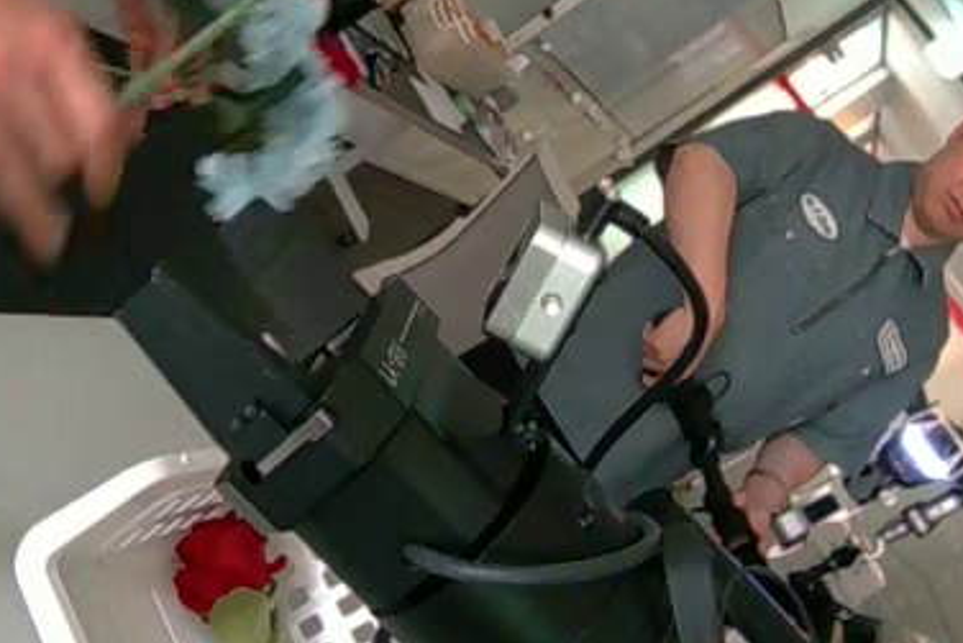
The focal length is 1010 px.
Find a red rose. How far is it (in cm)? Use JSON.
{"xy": [213, 559], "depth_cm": 73.3}
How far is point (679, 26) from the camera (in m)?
4.590
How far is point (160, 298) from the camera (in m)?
0.293
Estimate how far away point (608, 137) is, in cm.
516.7
